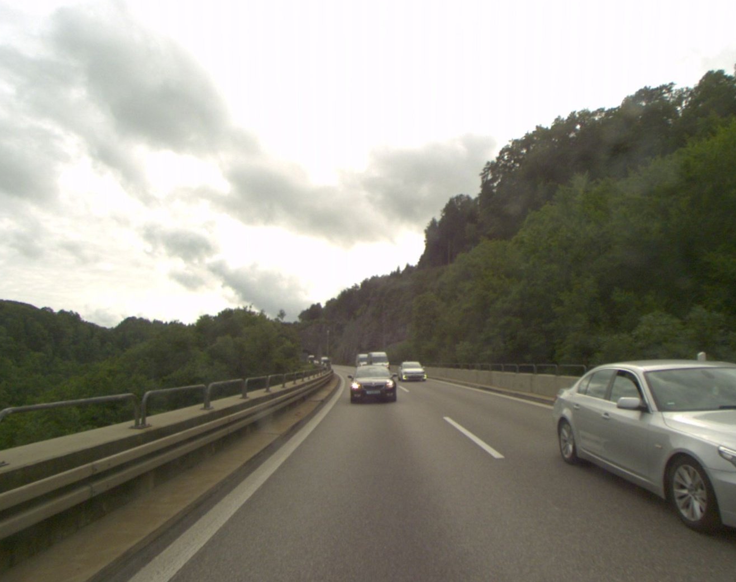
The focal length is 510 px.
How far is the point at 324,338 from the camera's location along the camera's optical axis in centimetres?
4779

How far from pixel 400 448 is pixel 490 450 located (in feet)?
5.50

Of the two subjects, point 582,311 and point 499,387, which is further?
point 582,311

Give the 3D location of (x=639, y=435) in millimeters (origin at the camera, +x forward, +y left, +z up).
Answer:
(5397, -3044, -1625)

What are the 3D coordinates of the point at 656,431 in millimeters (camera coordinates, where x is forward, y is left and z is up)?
(5363, -3218, -1560)

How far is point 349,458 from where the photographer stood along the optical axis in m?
8.61

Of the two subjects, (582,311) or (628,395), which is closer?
(628,395)

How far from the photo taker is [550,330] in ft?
98.9

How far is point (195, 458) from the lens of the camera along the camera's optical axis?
22.0 ft

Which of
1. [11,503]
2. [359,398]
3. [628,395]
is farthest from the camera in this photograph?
[359,398]

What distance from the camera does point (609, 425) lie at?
5.84 m

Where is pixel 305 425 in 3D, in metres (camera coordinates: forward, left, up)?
(13.39, 1.67, -3.65)

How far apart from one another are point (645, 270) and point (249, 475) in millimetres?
29074

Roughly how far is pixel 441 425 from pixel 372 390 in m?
6.65

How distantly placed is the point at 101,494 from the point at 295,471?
11.6 feet

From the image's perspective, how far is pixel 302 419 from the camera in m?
14.1

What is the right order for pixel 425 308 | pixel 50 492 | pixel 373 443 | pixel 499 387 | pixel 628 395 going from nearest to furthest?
pixel 50 492 → pixel 628 395 → pixel 373 443 → pixel 499 387 → pixel 425 308

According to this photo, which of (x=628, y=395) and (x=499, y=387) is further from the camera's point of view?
(x=499, y=387)

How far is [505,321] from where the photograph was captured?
34371 millimetres

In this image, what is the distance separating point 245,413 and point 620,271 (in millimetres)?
25272

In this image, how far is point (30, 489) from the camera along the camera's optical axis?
3.82 metres

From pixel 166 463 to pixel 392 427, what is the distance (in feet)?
23.9

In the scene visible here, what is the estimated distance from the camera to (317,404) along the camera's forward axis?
18522 mm
